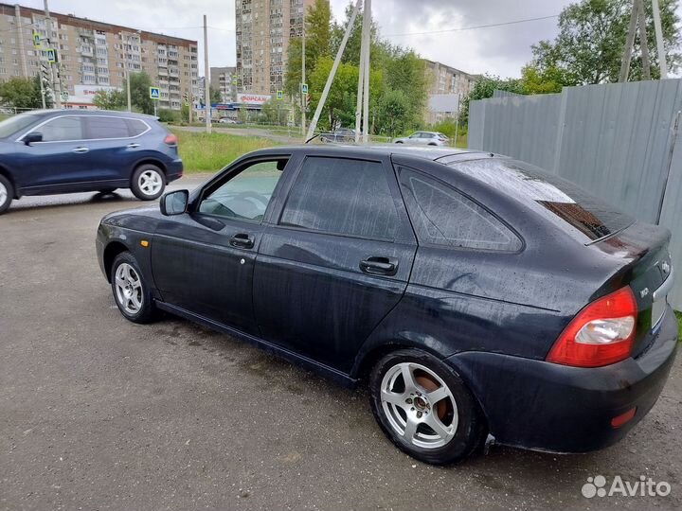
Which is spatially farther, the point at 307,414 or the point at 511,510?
the point at 307,414

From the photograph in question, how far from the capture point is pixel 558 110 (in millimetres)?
5656

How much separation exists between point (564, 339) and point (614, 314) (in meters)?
0.24

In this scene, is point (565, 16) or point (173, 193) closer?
point (173, 193)

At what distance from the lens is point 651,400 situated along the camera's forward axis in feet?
7.63

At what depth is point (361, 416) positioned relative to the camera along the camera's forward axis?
3.02 meters

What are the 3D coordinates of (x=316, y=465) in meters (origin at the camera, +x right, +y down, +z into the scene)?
(-0.12, 1.07, 2.56)

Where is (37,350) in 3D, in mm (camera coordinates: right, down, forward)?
(-2313, 725, 3816)

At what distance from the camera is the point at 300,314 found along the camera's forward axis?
115 inches

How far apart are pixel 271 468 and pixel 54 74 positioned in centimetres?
3411

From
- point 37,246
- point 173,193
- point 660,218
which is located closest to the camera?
point 173,193

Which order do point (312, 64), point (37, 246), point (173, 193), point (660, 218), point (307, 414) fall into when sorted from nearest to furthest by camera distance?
point (307, 414)
point (173, 193)
point (660, 218)
point (37, 246)
point (312, 64)

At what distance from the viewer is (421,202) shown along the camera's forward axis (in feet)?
8.43

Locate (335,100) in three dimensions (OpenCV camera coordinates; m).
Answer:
(-0.45, -13.44, 43.47)

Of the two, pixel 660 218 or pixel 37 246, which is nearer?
pixel 660 218

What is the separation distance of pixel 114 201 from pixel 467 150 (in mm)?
9453

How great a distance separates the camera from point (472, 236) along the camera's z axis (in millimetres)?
2357

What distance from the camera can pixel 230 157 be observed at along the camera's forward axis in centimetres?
1955

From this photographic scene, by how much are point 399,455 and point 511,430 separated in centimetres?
66

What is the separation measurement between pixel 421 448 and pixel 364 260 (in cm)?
100

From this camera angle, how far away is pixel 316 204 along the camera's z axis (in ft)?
9.78

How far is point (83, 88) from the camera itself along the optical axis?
75.9 metres

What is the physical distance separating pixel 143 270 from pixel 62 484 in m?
1.98
